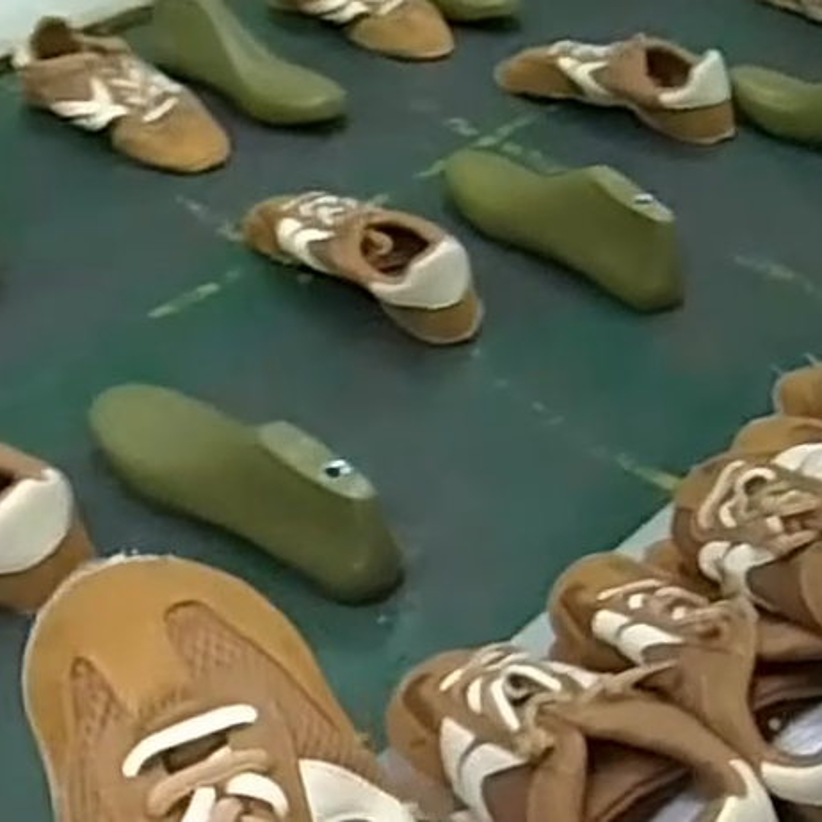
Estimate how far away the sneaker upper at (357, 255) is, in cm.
95.4
